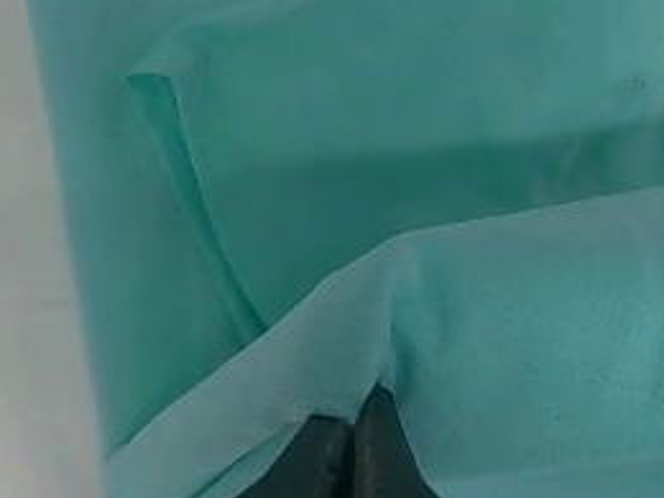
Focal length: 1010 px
does the spot at [72, 159] sit closer to the lens than the spot at [317, 343] does
Yes or no?
Answer: No.
does the spot at [573, 453] sit closer to the lens than the spot at [236, 236] does
Yes or no?
Answer: Yes.
So how far away from us is the spot at [157, 167] in this picture? Give it in centimetres. Use a full sentence.
Answer: The camera sees the spot at [157, 167] at a depth of 28.0cm.
I want to know how far the spot at [31, 302] is from the camera. Give it in centimetres. Use a full sentence.
Answer: The spot at [31, 302] sits 27.2cm from the camera.
Tell me the distance between the spot at [157, 167] and the spot at [573, 453]. Give it in centimetres. Use a full sentence.
Answer: The direct distance between the spot at [157, 167] and the spot at [573, 453] works out to 15.8cm.
What's the distance between the spot at [236, 236] and the spot at [317, 343]? Give it in centimetres. Use a full sentence.
Answer: The spot at [317, 343] lies at a distance from the spot at [236, 236] of about 14.3cm.
camera to the spot at [21, 394] distance pls
Give it in centimetres. Use a full sentence.
Answer: Seen from the camera, the spot at [21, 394] lies at a depth of 27.2cm.
